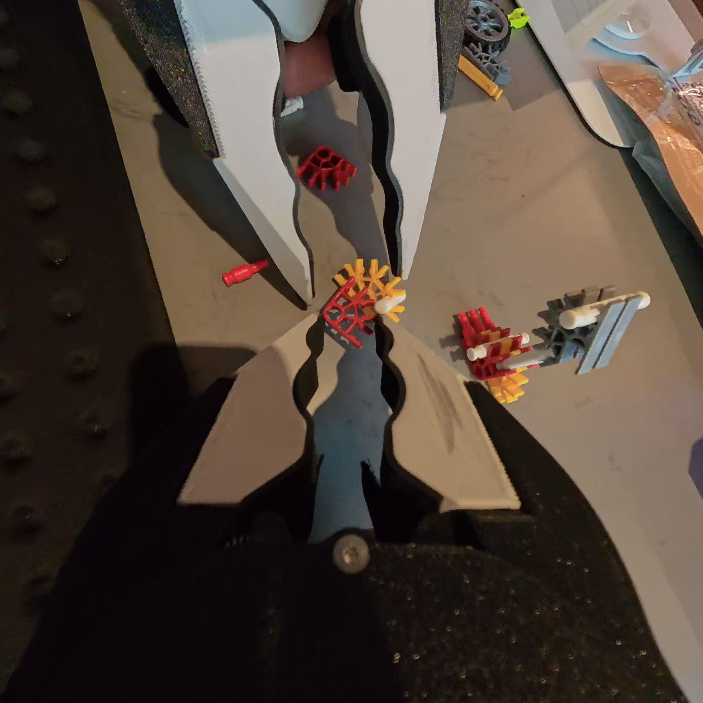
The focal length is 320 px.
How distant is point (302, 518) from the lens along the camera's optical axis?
13.4 centimetres

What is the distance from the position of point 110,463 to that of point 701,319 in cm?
33.3

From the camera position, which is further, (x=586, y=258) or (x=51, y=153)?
(x=586, y=258)

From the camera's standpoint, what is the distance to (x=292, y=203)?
114mm

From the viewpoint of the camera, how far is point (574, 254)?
198 mm

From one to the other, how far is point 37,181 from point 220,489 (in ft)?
0.472

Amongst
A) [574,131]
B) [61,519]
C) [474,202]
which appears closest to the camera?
[61,519]

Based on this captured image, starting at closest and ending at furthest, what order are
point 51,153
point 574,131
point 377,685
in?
1. point 377,685
2. point 51,153
3. point 574,131

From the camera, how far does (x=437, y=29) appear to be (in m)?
0.099

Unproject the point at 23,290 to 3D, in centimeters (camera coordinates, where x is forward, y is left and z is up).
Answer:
(11.4, 11.6, 2.2)

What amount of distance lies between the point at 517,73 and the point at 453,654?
1.039 ft

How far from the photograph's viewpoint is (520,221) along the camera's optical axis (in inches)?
7.68

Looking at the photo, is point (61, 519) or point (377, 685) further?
point (61, 519)

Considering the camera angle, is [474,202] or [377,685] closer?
[377,685]

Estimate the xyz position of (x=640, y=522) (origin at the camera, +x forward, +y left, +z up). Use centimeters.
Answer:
(16.6, -15.2, -9.0)

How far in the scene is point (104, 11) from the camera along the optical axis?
6.62 inches

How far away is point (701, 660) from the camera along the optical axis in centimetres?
15.5

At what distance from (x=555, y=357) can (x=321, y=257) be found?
0.376ft

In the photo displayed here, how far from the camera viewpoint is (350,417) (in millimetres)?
149

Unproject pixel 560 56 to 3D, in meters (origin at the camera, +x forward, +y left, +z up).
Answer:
(0.232, -0.154, 0.217)

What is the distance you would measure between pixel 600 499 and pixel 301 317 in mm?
180

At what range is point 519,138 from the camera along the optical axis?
21.1cm
